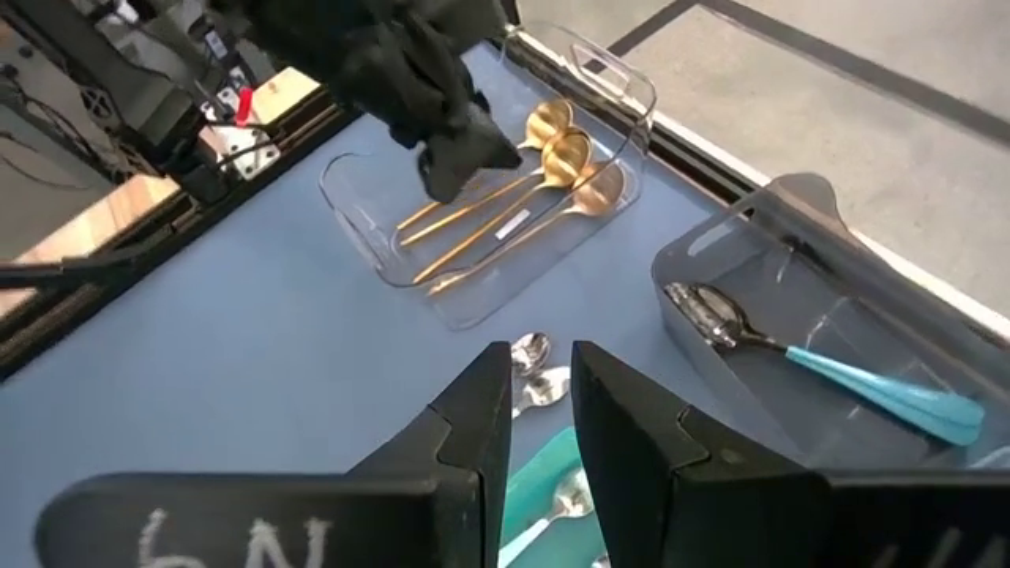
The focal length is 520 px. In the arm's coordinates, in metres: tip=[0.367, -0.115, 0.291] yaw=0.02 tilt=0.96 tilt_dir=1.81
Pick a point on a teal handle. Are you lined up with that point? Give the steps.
Teal handle: pixel (949, 415)
Going straight down, the gripper lands at: (643, 531)
Gap right in the image ≈ 0.194 m
Gap up in the image ≈ 0.057 m
Image right, in the arm's axes = (cos(yaw), sin(yaw)) = (cos(0.02), sin(0.02)) = (1.000, 0.020)
Image up, in the arm's axes = (-sin(yaw), cos(yaw)) = (-0.020, 1.000)
Move = gap right · image right + gap up · image up = 0.194 · (1.000, 0.020) + 0.057 · (-0.020, 1.000) = (0.193, 0.061) m
Goal = tip + move = (0.367, -0.115) + (0.193, 0.061) = (0.560, -0.054) m
Distance to move = √(0.193² + 0.061²) = 0.202 m
Lined up (within 0.02 m)? 0.202 ≥ 0.02, so no
